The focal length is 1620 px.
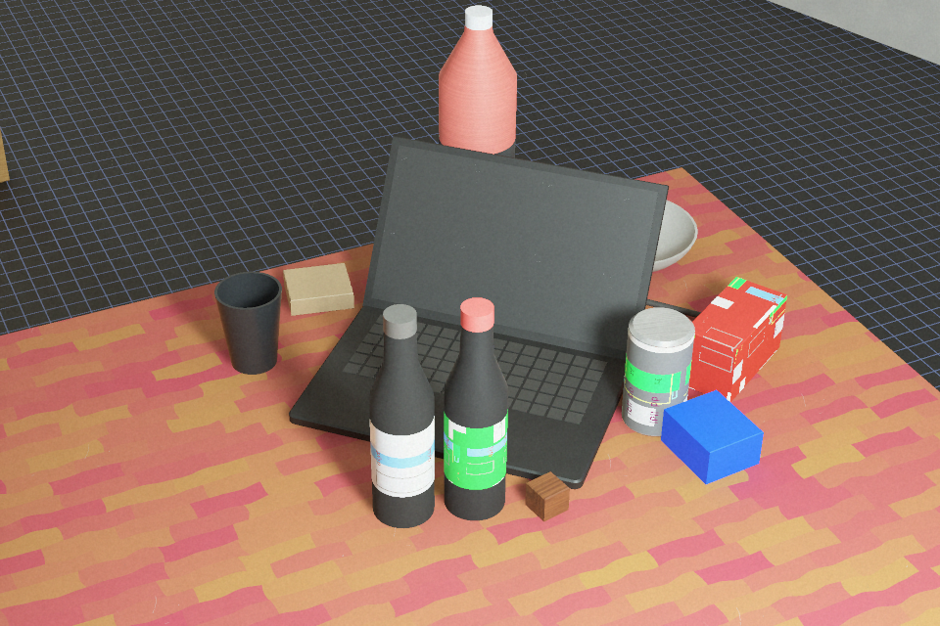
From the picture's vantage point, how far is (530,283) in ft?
5.822

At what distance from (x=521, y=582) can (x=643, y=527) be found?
14.1cm

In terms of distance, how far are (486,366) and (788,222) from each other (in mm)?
2074

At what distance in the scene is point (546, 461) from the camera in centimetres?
161.1

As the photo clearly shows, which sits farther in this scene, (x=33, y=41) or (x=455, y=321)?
(x=33, y=41)

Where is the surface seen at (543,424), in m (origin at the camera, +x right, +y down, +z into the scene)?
(0.076, 0.115, 1.657)

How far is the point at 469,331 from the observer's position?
4.745ft

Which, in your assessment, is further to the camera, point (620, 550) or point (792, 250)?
point (792, 250)

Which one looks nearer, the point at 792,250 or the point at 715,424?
the point at 715,424

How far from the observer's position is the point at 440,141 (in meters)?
1.846

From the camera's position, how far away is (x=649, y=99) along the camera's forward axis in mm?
3865

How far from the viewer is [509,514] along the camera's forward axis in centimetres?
156.5

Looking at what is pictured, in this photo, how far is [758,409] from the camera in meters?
1.701

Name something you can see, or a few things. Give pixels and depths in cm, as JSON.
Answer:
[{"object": "block", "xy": [547, 496], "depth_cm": 154.2}]

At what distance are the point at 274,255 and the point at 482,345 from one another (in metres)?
1.893

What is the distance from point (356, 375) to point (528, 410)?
0.190 m

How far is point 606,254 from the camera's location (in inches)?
68.92

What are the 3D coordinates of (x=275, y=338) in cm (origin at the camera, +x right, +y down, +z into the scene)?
(-20.8, 2.8, 173.0)
